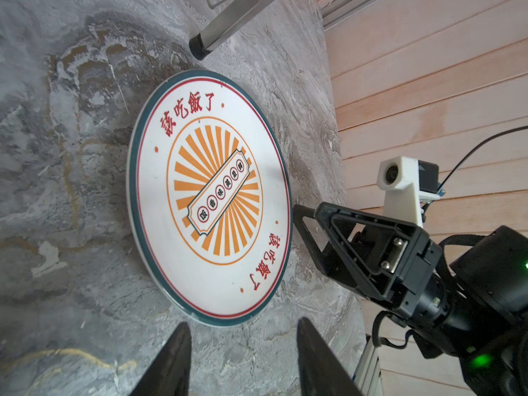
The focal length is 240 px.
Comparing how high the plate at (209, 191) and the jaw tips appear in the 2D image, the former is higher.
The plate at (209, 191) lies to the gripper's left.
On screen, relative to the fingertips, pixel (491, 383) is lower.
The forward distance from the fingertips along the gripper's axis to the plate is 0.101 metres.
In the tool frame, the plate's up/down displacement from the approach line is 0.009 metres up.
